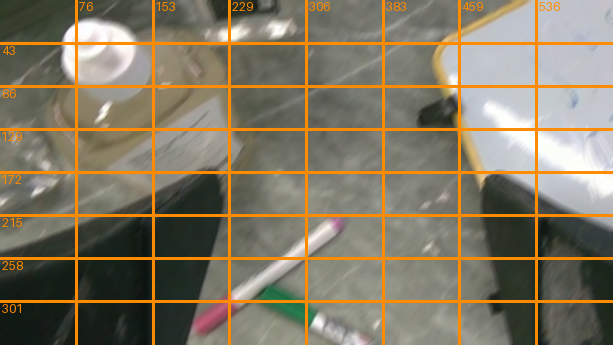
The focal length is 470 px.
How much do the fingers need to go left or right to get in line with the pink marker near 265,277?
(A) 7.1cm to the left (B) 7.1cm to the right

A

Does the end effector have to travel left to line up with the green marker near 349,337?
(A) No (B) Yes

B

